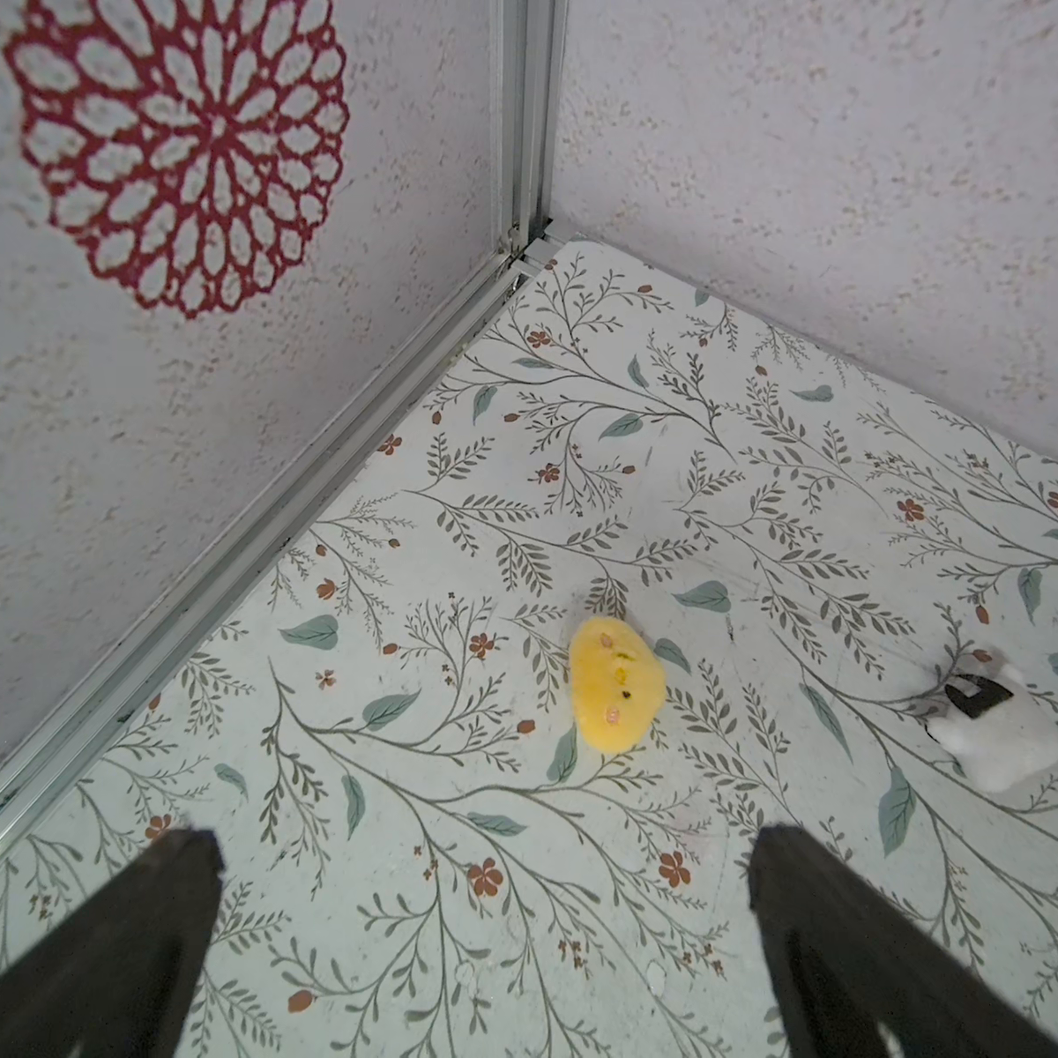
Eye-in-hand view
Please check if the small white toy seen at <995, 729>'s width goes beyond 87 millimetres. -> No
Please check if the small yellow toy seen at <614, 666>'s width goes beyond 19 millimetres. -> Yes
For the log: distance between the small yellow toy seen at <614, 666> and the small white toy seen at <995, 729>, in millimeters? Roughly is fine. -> 183
